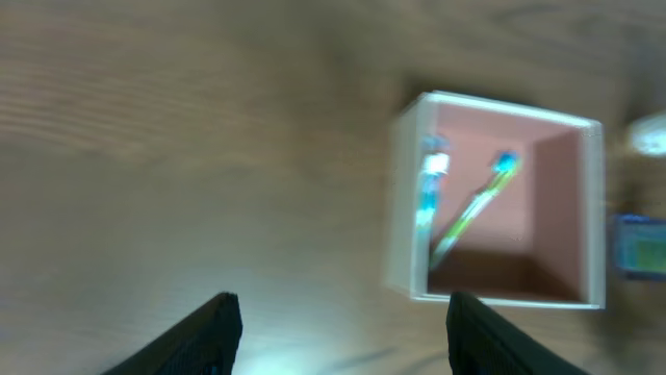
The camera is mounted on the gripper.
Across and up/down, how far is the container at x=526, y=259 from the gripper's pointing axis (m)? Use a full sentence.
In the tool frame, pointing the fingers straight at the container at x=526, y=259 calls for a shift of 0.237m right and 0.192m down.
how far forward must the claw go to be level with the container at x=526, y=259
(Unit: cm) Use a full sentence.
The forward distance from the fingertips along the tool axis to the container at x=526, y=259 is 26.7cm.
